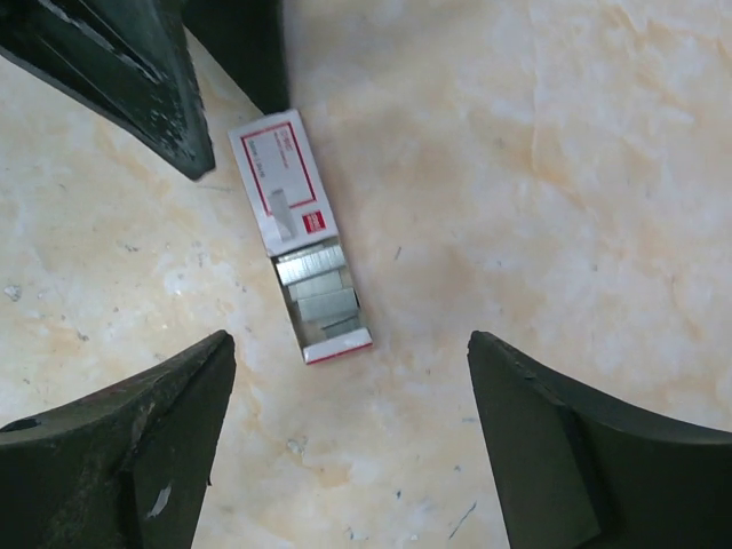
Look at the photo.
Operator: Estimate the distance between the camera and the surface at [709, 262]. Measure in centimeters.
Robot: 25.2 centimeters
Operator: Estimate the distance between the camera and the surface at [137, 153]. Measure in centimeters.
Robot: 23.7 centimeters
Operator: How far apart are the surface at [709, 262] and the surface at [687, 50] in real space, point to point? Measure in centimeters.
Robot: 12.0 centimeters
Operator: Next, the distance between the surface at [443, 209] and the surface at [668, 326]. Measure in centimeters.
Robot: 14.5 centimeters
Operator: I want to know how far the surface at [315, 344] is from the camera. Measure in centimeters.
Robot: 24.0 centimeters
